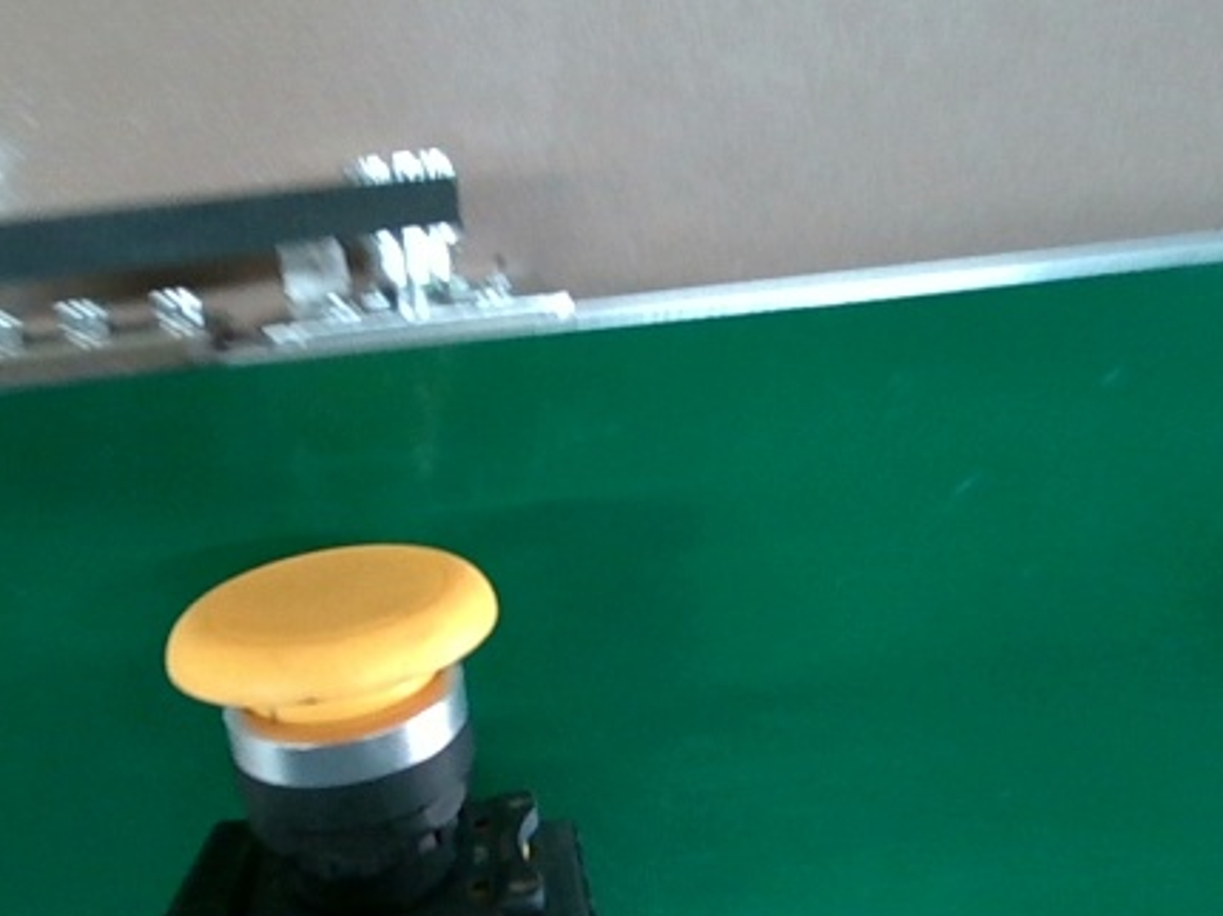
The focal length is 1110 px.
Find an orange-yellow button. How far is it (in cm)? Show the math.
Location: (319, 638)
Edges: (168, 672), (493, 600)
Size in the image = √((493 − 168)² + (672 − 600)²) = 333 px
Physical size ≈ 3.9 cm
Depth = focal length × physical size ÷ size in the image = 1110 × 3.9 ÷ 333 = 13.0 cm
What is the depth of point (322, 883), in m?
0.128
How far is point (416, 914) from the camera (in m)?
0.128
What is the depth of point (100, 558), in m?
0.174
